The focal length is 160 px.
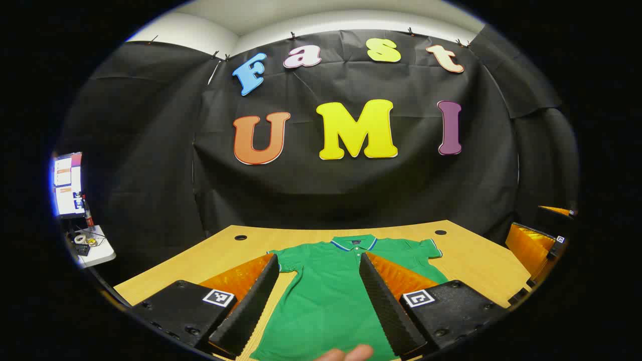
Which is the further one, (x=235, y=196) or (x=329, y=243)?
(x=235, y=196)

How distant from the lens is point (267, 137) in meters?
0.667

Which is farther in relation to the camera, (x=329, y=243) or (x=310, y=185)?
(x=310, y=185)

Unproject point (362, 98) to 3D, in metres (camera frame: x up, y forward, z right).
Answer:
(0.429, 0.599, 0.184)

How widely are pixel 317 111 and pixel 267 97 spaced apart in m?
0.286

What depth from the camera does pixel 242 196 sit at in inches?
27.99

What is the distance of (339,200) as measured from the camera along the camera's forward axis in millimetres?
666

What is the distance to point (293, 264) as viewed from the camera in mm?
371

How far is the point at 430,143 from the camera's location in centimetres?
57.6

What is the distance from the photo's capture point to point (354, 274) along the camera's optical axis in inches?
12.71

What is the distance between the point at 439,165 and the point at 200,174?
1.200 meters

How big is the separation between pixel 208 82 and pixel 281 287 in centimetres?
121.2

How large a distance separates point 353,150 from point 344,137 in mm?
69

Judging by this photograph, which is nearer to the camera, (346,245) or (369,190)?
(346,245)

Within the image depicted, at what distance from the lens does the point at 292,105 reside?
0.644 meters

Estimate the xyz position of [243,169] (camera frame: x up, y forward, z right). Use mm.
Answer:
(78, 676, -358)

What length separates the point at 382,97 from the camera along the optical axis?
1.923ft

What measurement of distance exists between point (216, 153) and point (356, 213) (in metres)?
0.748

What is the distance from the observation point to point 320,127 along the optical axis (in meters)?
0.640

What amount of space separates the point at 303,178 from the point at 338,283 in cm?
47.9

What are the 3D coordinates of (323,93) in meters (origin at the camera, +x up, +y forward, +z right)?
(0.463, 0.617, 0.009)
